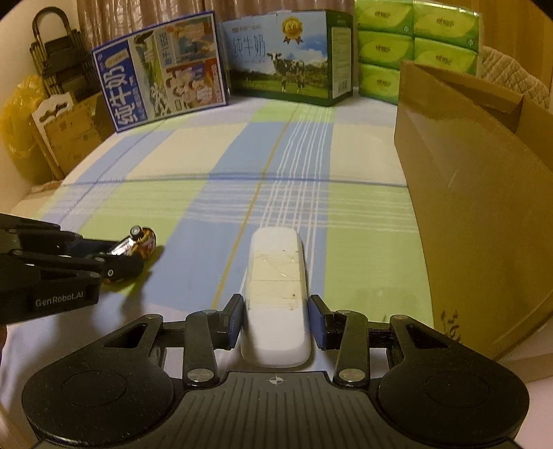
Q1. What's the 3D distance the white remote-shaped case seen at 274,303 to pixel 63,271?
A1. 12.2 cm

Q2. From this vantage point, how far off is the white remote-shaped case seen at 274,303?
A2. 13.7 cm

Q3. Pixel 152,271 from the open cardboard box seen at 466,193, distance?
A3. 23.7 cm

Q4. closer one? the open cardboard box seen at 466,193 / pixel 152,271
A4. The open cardboard box seen at 466,193

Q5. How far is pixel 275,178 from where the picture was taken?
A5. 28.6 cm

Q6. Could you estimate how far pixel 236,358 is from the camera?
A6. 13.9 cm

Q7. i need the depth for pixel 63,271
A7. 10.6 cm

